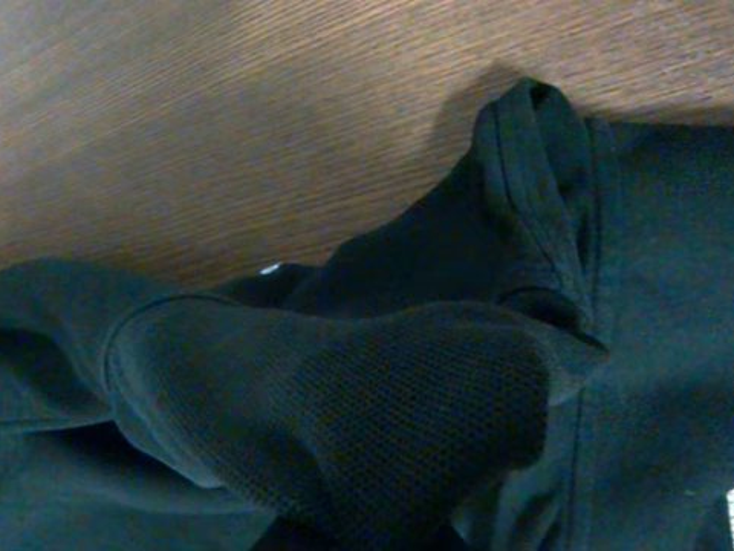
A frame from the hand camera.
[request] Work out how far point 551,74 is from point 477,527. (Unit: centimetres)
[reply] 18.5 centimetres
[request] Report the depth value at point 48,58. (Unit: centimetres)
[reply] 28.1 centimetres
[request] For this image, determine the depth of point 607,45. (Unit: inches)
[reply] 7.1 inches
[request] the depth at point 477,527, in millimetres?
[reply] 208 millimetres
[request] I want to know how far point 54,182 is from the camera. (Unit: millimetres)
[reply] 290 millimetres
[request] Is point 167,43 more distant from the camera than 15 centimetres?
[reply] yes
